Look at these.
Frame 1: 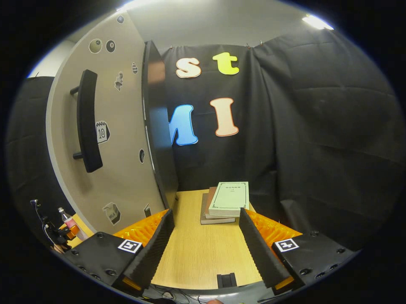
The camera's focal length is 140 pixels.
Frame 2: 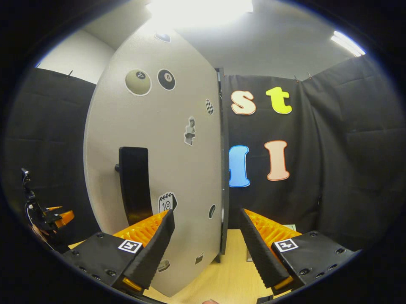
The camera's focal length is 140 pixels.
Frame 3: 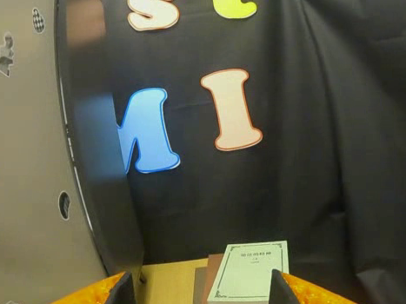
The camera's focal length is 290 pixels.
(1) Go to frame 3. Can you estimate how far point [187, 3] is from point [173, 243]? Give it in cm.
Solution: 90.2cm
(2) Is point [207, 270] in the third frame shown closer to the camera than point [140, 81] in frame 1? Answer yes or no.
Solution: No
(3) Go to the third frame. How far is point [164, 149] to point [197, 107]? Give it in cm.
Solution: 17.6cm
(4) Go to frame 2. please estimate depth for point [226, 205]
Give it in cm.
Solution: 39.8cm
